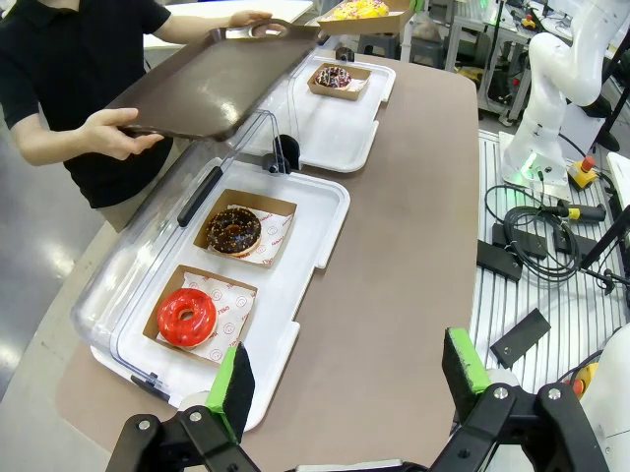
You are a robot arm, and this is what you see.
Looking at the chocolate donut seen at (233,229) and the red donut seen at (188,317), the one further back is the chocolate donut.
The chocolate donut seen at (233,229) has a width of 9.3 centimeters.
